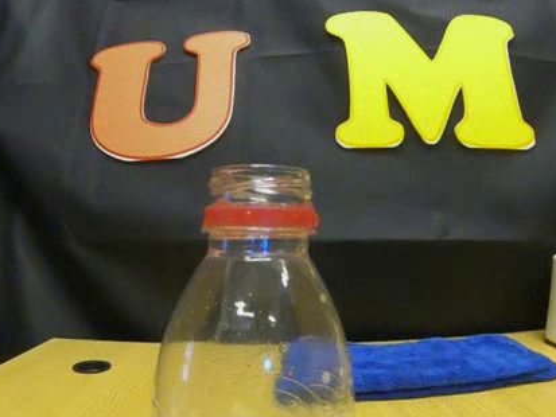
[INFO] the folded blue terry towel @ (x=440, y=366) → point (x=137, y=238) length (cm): 52
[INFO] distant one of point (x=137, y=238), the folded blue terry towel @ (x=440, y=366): point (x=137, y=238)
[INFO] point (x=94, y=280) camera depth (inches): 28
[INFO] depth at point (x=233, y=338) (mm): 100
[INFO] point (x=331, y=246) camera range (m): 0.67
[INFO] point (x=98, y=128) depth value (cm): 74
